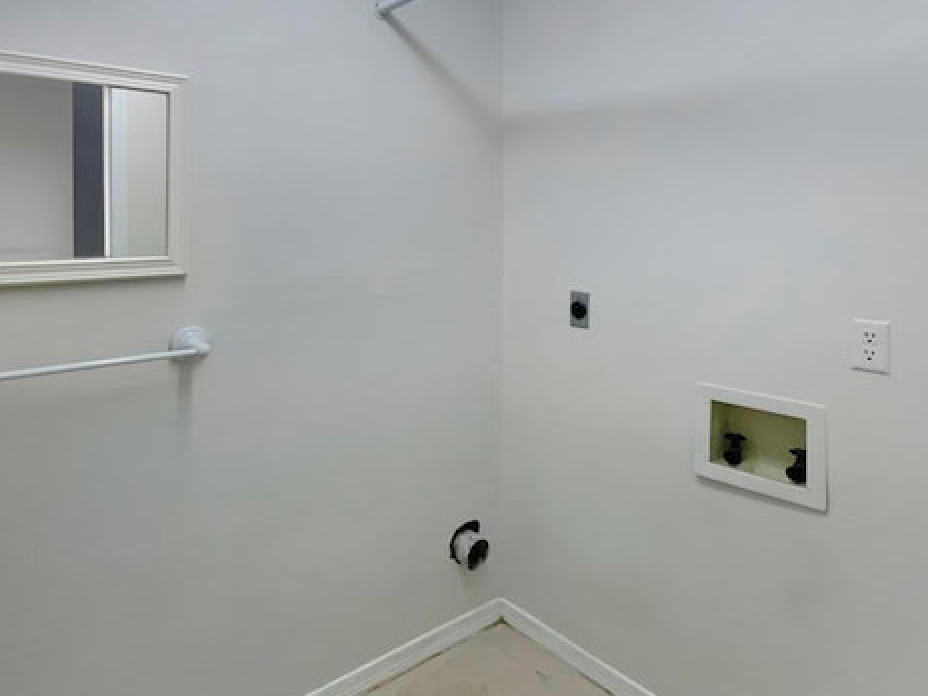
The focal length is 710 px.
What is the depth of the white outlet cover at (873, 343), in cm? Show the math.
Endpoints: (871, 319), (871, 373)
Physical span ≈ 11.2 cm
Apparent span = 373 − 319 = 54 px
Depth = focal length × physical span / apparent span = 710 × 11.2 / 54 = 147.3 cm
